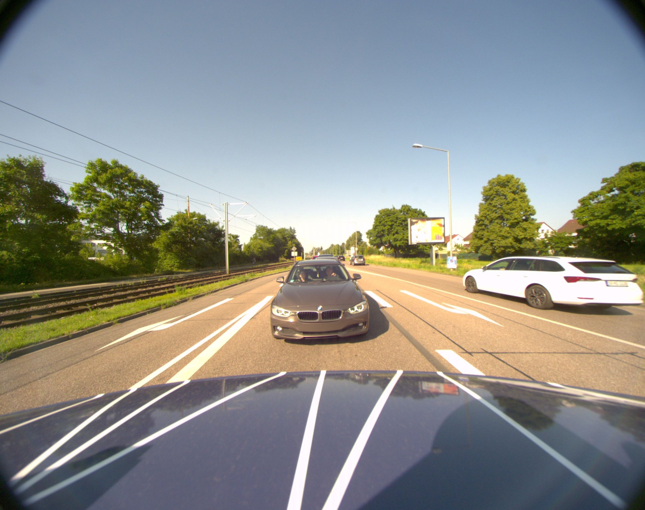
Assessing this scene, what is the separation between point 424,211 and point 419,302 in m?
58.4

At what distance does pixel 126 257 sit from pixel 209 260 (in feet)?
45.3

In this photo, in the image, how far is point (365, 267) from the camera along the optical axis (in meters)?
28.4

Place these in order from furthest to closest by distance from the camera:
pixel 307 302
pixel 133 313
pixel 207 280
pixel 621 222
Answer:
1. pixel 621 222
2. pixel 207 280
3. pixel 133 313
4. pixel 307 302

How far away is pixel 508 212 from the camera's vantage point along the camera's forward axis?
36733 millimetres

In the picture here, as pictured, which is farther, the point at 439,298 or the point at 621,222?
the point at 621,222

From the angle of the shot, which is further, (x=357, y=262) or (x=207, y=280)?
(x=357, y=262)

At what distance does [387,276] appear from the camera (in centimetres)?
1679

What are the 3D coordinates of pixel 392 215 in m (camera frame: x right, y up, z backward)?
(17.91, 11.08, -59.19)

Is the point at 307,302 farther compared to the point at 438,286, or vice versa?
the point at 438,286

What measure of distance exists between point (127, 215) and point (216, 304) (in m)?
23.0

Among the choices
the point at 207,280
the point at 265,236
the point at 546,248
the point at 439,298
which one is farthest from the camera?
the point at 265,236

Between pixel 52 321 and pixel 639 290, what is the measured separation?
14671mm

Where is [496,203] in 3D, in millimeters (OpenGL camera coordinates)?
(31879, 10036, -41856)

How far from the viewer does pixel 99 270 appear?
20.4 metres

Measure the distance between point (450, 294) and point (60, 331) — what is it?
12215 millimetres

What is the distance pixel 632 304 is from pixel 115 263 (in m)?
31.7

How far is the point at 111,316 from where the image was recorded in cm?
686

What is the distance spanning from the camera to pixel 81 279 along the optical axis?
19.4 m

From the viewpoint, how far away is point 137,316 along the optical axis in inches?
268

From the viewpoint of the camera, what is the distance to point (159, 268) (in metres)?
27.0

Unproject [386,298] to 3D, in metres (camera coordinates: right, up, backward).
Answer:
(2.40, -1.55, -8.63)

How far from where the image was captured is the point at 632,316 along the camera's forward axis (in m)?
4.33
